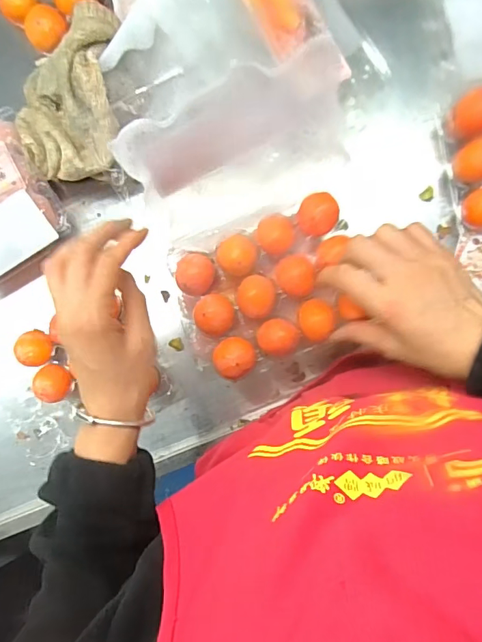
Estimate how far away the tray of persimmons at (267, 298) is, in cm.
46.7
